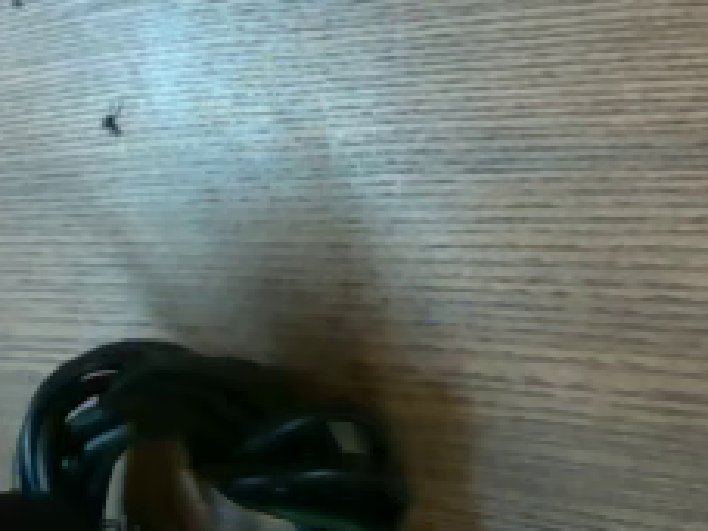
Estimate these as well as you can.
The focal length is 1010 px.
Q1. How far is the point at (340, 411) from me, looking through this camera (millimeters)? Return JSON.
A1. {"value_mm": 232}

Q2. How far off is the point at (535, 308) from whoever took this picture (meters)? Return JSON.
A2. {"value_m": 0.215}

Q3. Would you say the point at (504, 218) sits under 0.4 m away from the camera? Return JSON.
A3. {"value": true}

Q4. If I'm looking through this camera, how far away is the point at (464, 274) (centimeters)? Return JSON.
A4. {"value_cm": 22.2}

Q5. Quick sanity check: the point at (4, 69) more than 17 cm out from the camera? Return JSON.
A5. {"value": true}

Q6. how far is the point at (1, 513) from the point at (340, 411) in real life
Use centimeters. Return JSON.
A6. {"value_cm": 7.9}

